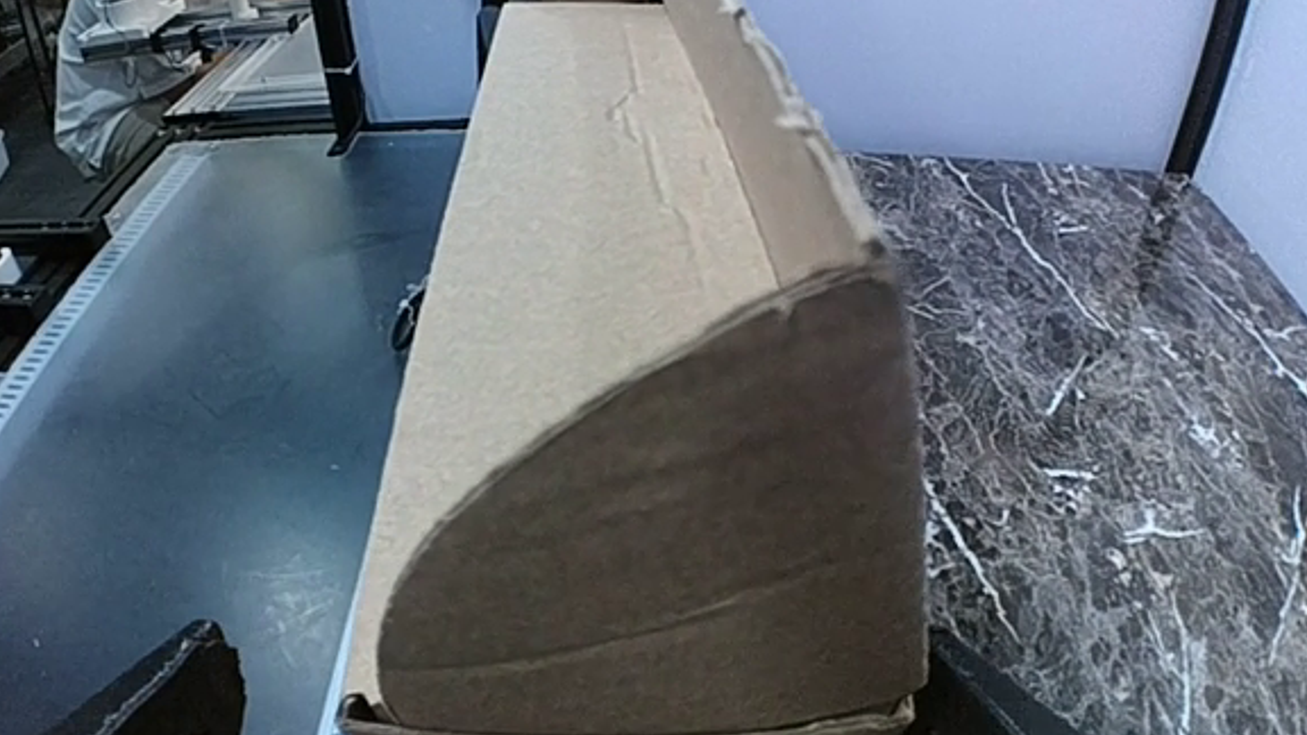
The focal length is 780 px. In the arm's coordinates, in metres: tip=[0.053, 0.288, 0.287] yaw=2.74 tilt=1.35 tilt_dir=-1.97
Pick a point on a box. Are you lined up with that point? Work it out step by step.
Box: at (641, 606)
Spot straight below the gripper: (569, 680)
Error right in the picture ≈ 0.007 m
Error up in the picture ≈ -0.010 m (as if seen from straight overhead; perspective puts the point's pixel above the landing spot)
Picture right, in the arm's axes = (cos(yaw), sin(yaw)) = (cos(2.74), sin(2.74)) = (-0.920, 0.391)
Picture up, in the arm's axes = (-sin(yaw), cos(yaw)) = (-0.391, -0.920)
Move = error right × picture right + error up × picture up = 0.007 × (-0.920, 0.391) + (-0.010) × (-0.391, -0.920) = (-0.003, 0.012) m
New position = tip + move = (0.053, 0.288) + (-0.003, 0.012) = (0.050, 0.300) m
Length of the move = √((-0.003)² + 0.012²) = 0.012 m
Lined up (within 0.02 m)? 0.012 < 0.02, so yes
